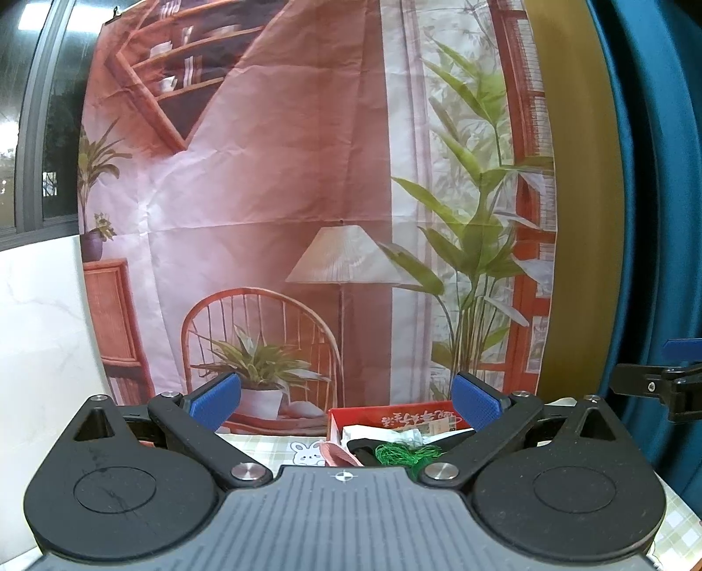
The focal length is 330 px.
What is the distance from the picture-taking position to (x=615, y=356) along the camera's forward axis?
65.2 cm

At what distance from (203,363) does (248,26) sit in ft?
2.84

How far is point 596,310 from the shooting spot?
671mm

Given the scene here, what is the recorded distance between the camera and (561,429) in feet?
0.22

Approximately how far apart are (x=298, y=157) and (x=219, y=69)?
0.33m

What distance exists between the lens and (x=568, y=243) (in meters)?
0.64

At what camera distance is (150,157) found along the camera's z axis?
2.175ft

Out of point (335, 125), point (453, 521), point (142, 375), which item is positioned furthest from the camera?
point (142, 375)

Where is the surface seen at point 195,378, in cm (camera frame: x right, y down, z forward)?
(-39.6, 21.4, 77.5)

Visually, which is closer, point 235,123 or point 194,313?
point 235,123

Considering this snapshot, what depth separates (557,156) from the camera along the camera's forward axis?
59.8 cm

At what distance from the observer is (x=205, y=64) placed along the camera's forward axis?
60.1 centimetres

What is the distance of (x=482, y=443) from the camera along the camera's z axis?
69mm

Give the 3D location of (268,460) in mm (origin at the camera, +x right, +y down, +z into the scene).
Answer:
(-152, 319, 570)

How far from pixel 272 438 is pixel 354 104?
73.7 cm

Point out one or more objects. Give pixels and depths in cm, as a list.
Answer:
- checked tablecloth [263,444]: 62.9 cm
- printed backdrop [272,198]: 66.4 cm

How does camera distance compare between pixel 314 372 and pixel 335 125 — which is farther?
pixel 314 372

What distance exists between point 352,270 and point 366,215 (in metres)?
0.12
